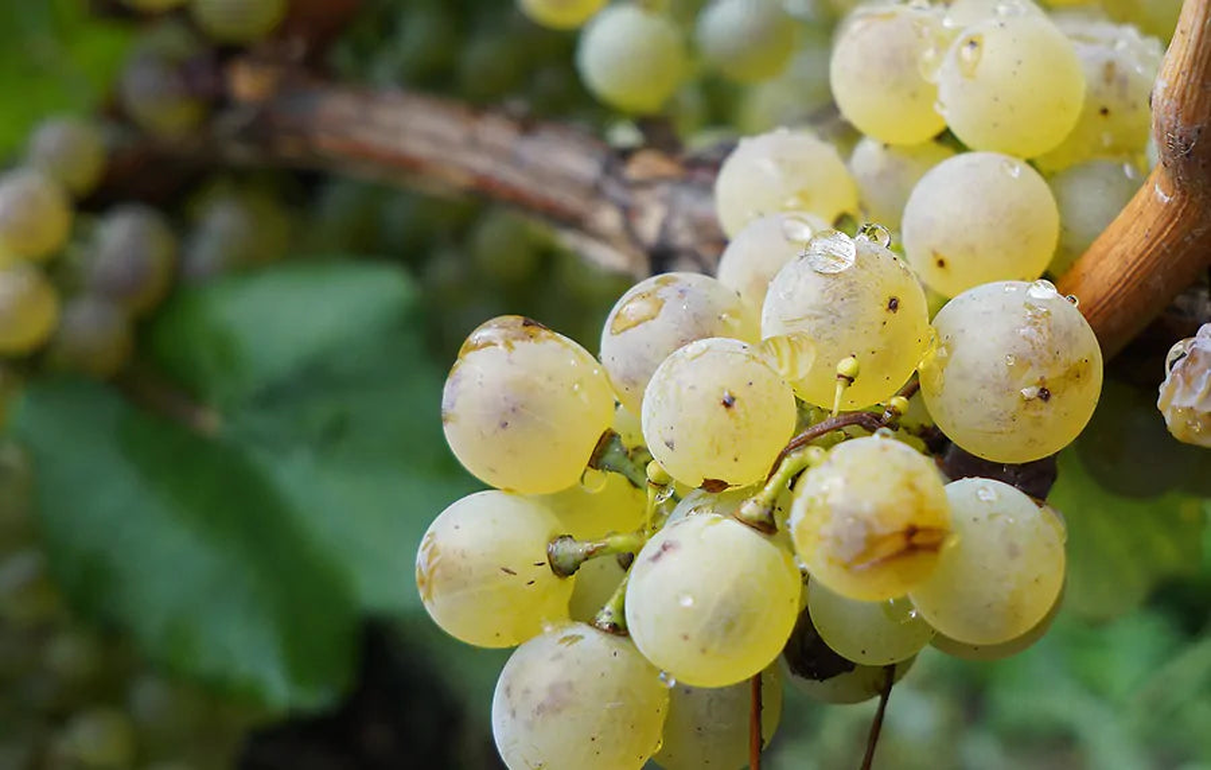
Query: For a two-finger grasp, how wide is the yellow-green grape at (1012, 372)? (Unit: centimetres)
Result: I'd put it at 1.4 cm.
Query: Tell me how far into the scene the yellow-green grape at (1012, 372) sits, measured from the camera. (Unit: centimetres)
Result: Estimated at 13.3 cm.
